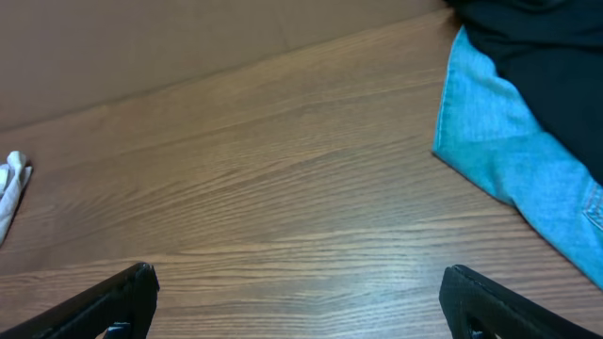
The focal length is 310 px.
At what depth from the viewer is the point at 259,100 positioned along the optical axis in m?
0.545

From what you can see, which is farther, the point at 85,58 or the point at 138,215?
the point at 85,58

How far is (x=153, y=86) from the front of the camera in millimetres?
657

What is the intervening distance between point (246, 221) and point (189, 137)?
0.220 meters

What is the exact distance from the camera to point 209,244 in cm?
41.9

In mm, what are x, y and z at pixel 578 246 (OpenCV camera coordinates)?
(263, 74, 285)

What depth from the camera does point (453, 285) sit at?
0.291 ft

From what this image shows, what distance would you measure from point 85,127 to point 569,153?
0.841 meters

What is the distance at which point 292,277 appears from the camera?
1.187 feet

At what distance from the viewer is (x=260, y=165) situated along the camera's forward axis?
1.526 ft

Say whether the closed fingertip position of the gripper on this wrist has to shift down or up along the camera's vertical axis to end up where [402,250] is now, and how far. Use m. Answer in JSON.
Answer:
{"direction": "down", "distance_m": 0.057}

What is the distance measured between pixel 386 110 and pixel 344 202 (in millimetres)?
158

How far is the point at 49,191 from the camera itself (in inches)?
23.11

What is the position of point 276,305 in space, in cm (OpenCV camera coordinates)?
(-2.6, 15.8, 35.0)

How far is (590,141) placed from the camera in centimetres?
31.8

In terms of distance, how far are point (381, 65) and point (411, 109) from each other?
0.360 ft

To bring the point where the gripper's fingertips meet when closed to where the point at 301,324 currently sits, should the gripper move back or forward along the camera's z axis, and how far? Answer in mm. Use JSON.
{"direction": "forward", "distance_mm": 237}

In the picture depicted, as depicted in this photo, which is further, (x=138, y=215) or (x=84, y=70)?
(x=84, y=70)

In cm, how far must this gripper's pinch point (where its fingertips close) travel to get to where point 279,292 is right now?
28.5

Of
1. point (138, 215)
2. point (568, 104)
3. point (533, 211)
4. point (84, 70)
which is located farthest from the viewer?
point (84, 70)

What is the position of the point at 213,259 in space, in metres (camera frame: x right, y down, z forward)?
(-0.113, 0.121, 0.405)

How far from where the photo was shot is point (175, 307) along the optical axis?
385 millimetres

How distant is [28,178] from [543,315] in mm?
834

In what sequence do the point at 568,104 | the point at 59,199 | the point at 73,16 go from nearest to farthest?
the point at 568,104
the point at 73,16
the point at 59,199

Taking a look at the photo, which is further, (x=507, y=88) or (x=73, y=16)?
(x=73, y=16)

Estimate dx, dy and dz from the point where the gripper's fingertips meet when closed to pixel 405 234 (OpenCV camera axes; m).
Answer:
(0.122, 0.042, 0.254)

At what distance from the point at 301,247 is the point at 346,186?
9.7 cm
